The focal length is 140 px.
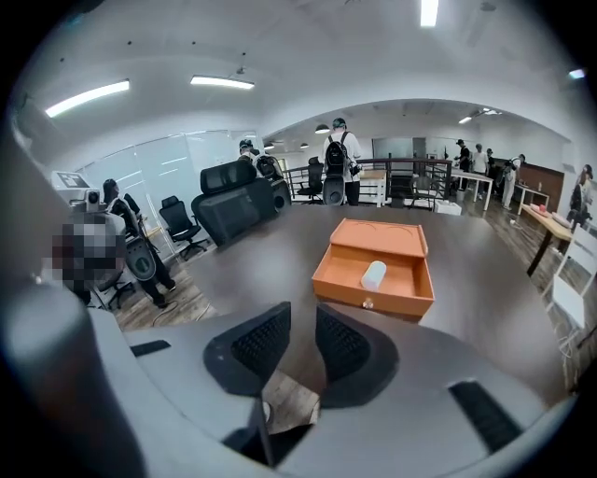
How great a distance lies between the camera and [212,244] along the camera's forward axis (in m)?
2.617

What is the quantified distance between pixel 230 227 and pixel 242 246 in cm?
26.3

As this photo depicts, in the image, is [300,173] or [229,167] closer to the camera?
[229,167]

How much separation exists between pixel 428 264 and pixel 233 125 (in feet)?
15.067

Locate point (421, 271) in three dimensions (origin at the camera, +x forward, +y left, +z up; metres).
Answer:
(0.269, -0.287, -0.083)

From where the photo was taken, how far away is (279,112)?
10.360ft

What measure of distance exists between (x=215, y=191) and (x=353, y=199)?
5.602ft

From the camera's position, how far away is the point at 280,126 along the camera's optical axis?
336.7 cm

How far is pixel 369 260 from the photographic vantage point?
0.358 metres

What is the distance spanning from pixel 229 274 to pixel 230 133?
4.138m

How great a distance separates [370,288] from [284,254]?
30.3 cm

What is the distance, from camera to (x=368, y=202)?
2.930 meters

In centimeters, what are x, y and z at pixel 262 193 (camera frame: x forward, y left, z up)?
(89.6, 24.9, 28.3)

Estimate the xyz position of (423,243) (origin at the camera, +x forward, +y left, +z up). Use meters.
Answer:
(0.288, -0.312, -0.017)

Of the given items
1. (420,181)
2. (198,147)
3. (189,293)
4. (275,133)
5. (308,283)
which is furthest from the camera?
(275,133)

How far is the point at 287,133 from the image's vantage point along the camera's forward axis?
4.203 m

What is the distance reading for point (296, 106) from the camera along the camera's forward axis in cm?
288.0

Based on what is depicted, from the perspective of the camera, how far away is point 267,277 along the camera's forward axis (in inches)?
15.80

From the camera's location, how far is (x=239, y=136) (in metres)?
3.227

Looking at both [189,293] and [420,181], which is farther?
[420,181]

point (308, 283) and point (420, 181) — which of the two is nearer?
point (308, 283)

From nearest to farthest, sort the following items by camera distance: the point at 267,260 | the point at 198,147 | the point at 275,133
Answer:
the point at 267,260 < the point at 198,147 < the point at 275,133

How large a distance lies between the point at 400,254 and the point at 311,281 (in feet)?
0.764
